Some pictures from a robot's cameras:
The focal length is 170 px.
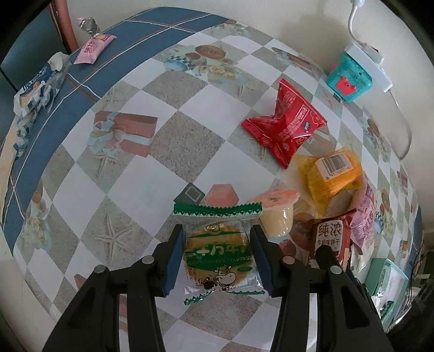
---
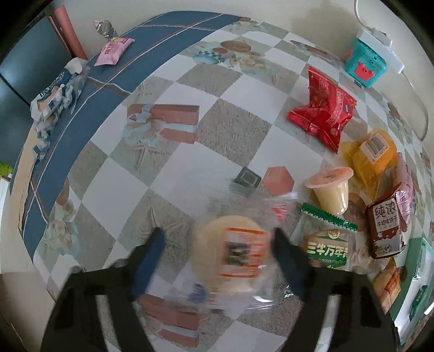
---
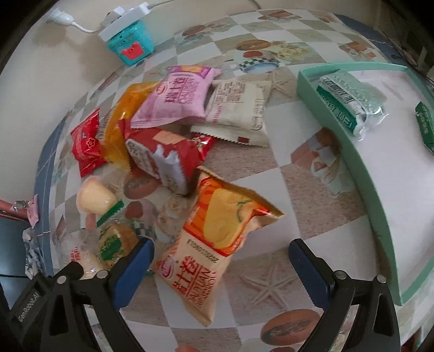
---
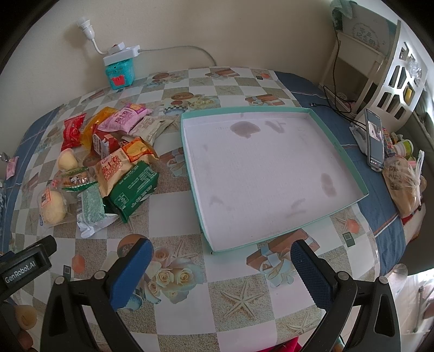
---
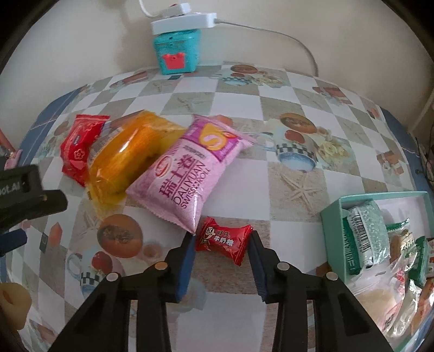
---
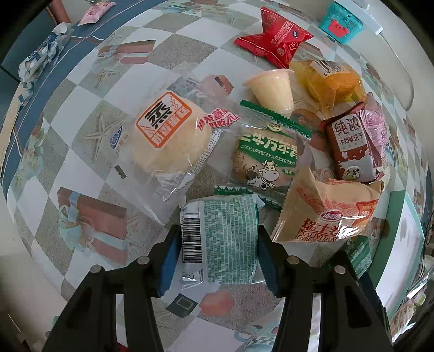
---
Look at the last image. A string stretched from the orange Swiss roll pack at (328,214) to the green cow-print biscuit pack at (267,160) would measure 5.8 cm.
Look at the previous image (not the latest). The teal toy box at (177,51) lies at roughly 21.2 cm from the camera.
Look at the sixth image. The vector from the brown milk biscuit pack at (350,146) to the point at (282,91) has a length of 8.3 cm.
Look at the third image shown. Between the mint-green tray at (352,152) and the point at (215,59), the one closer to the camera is the mint-green tray at (352,152).
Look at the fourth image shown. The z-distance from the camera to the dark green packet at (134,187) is 20.0 cm.
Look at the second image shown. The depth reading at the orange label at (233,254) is 9.5 cm.
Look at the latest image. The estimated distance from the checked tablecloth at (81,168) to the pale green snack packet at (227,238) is 14.8 cm.
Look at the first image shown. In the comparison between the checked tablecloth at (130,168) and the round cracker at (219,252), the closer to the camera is the round cracker.
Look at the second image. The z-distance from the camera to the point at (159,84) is 18.3 cm.
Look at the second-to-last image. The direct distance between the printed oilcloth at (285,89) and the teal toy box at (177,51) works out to 20.3 cm.
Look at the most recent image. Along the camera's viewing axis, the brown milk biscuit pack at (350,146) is 11.7 cm out.
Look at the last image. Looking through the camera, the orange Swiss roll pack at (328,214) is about 9.2 cm away.
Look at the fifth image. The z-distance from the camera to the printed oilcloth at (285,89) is 23.3 cm.
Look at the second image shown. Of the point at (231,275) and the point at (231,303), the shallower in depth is the point at (231,275).
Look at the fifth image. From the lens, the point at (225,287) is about 11.2 cm away.
